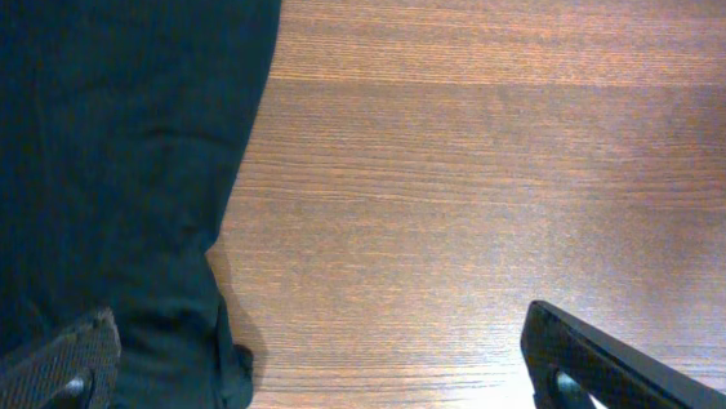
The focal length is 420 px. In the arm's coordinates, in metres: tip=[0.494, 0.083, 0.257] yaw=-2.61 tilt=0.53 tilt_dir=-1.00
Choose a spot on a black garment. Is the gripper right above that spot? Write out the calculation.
Black garment: at (125, 58)
Where the gripper would land: (329, 239)
Gap right in the picture: about -0.178 m
Gap up in the picture: about 0.155 m
Picture right, in the arm's axes = (cos(yaw), sin(yaw)) = (cos(-2.61), sin(-2.61)) = (-0.862, -0.507)
Picture up, in the arm's axes = (-sin(yaw), cos(yaw)) = (0.507, -0.862)
Move = gap right * picture right + gap up * picture up = -0.178 * (-0.862, -0.507) + 0.155 * (0.507, -0.862) = (0.232, -0.043) m
Goal = tip + move = (0.494, 0.083) + (0.232, -0.043) = (0.726, 0.040) m
Length of the move = sqrt(0.232^2 + (-0.043)^2) = 0.236 m
Lined up (within 0.02 m)? 0.236 >= 0.02, so no
